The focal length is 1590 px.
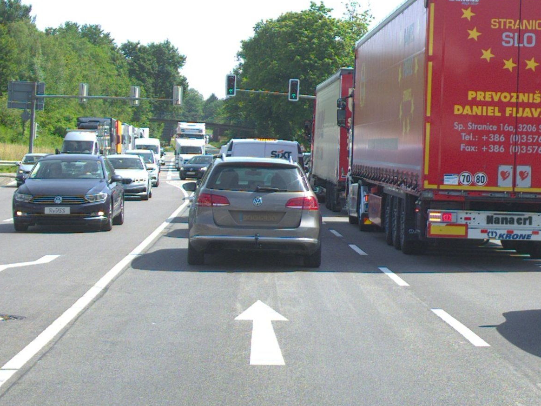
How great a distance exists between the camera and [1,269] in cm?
1985

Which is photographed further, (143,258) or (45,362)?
(143,258)

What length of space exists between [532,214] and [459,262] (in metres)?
1.25

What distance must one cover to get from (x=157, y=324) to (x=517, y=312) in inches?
147

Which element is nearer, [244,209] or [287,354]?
[287,354]

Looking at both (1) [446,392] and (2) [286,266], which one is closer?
(1) [446,392]

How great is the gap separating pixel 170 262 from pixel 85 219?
9.55 meters

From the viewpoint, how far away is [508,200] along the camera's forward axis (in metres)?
25.7

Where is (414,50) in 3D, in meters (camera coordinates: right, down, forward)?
(2.34, -2.44, 25.69)

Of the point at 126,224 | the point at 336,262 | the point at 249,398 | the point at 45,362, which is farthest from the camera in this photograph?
the point at 126,224

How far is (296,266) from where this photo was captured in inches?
820

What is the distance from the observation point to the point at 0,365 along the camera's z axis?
36.7 feet

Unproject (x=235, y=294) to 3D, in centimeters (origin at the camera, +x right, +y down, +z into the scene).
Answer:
(-37, 95, 1683)

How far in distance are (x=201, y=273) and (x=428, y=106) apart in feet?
17.1

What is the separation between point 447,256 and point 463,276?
3615 millimetres

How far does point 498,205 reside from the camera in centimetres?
2572

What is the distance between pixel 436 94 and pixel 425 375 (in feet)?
37.2

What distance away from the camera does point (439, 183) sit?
72.2 ft

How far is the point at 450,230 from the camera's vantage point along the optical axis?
22.2 m

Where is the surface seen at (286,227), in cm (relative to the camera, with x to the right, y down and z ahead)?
(21, 31, 2045)

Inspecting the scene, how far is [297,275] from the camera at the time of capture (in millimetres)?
19287

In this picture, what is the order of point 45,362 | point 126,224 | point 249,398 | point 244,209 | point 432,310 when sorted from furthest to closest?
point 126,224 > point 244,209 > point 432,310 > point 45,362 > point 249,398

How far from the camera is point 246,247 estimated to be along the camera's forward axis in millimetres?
20992
